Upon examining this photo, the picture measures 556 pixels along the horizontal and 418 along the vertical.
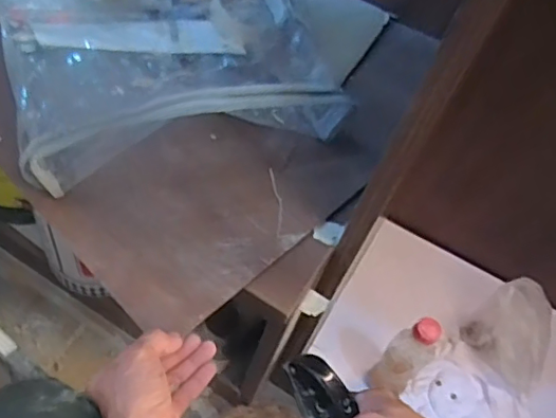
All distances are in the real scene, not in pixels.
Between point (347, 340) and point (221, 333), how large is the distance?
19.8cm

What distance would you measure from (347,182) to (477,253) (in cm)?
43.3

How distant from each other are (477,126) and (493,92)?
5.4 cm

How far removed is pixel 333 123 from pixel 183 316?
0.243 meters

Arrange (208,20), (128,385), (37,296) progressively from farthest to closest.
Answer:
1. (37,296)
2. (208,20)
3. (128,385)

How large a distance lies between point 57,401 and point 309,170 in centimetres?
32.9

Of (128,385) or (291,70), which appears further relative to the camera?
(291,70)

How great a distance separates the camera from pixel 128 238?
1.741 feet

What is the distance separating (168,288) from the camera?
1.680ft

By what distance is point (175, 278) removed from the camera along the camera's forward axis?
519 millimetres

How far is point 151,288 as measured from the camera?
50.8 cm

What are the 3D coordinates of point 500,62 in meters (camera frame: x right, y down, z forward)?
(0.273, -0.179, 0.789)

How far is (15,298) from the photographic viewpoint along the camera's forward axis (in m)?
0.888

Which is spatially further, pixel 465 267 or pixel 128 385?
pixel 465 267

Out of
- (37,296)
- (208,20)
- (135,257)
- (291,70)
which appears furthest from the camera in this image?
(37,296)

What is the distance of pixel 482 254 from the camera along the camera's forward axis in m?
0.936

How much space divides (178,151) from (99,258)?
140 millimetres

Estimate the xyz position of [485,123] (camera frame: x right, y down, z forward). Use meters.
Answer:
(0.276, -0.113, 0.846)

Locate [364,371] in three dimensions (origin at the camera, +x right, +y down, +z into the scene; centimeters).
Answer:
(12.0, 23.0, 83.4)

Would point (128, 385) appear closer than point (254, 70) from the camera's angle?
Yes

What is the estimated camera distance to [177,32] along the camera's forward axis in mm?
647

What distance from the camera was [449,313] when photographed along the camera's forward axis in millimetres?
926

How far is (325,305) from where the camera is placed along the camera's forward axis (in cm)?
56.0
